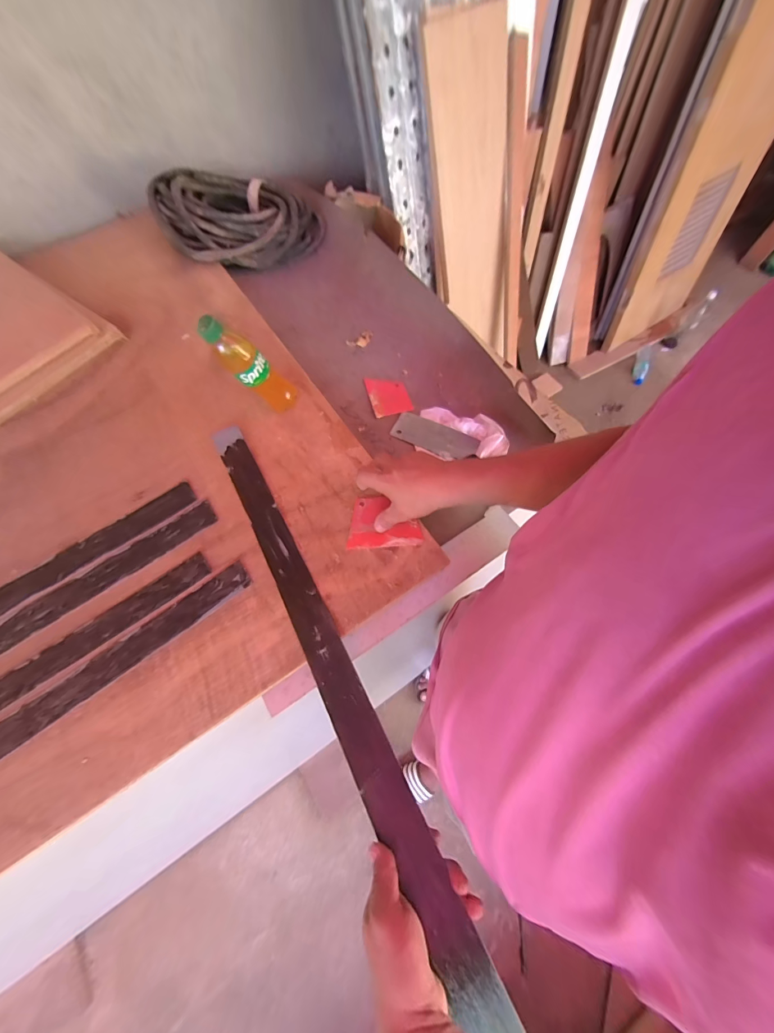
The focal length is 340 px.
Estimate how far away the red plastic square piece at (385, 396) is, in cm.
67.8
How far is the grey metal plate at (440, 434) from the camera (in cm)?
64.6
